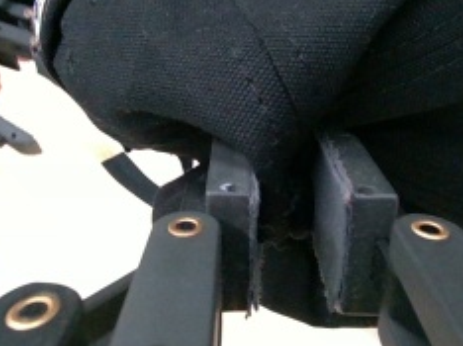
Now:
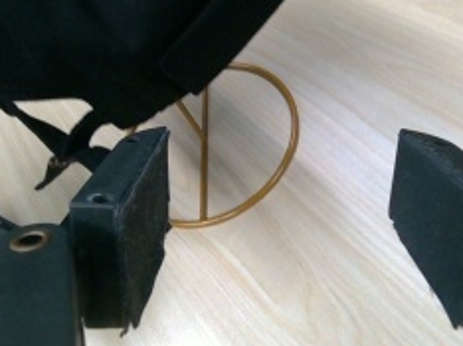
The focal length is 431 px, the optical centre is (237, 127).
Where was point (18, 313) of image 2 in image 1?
on the gripper
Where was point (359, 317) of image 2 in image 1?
hidden
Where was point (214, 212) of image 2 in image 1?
hidden
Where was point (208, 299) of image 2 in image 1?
hidden
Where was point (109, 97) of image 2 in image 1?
moved
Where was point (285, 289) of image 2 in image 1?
hidden
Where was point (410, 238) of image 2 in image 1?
on the gripper
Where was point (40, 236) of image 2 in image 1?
on the gripper
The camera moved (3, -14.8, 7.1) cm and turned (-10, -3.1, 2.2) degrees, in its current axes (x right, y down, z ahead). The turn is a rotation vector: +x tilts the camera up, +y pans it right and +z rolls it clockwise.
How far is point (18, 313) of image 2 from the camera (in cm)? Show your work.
Match in image 1: it moves with the camera, so can't triangulate
Estimated depth ~ 5.3 cm
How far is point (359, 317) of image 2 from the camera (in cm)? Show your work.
Match in image 1: hidden, so can't triangulate
Estimated depth ~ 25.2 cm
